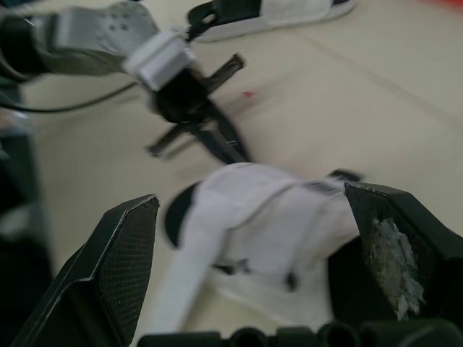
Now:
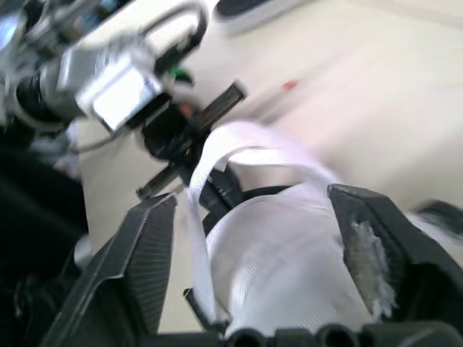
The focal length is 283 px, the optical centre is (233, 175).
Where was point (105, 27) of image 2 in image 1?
out of view
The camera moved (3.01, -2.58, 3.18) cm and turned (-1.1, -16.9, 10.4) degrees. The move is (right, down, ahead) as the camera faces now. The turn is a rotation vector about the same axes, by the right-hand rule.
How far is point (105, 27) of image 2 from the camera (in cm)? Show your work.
Match in image 1: out of view, so can't triangulate
Depth ≈ 61.4 cm
